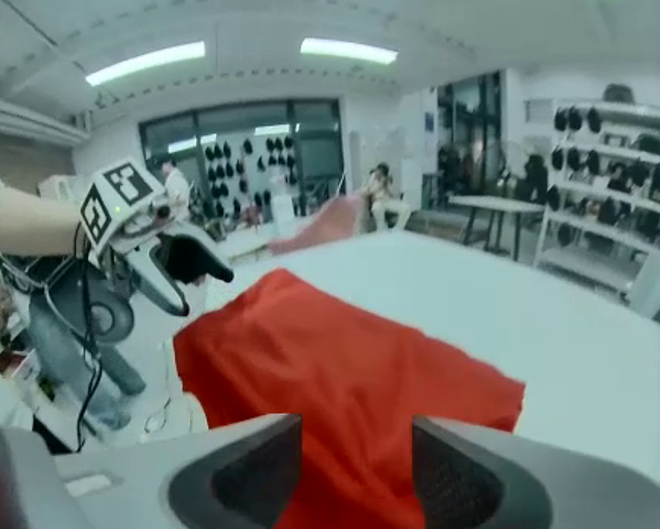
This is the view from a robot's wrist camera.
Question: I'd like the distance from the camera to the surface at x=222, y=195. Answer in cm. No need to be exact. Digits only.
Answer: 404

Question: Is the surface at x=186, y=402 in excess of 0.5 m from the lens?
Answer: Yes.

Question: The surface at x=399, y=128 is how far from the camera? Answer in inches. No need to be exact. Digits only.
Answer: 166

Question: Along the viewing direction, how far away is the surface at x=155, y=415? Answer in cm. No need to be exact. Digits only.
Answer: 105

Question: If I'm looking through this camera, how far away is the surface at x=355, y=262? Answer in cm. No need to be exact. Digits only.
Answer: 56

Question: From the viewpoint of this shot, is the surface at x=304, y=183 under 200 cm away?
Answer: No.

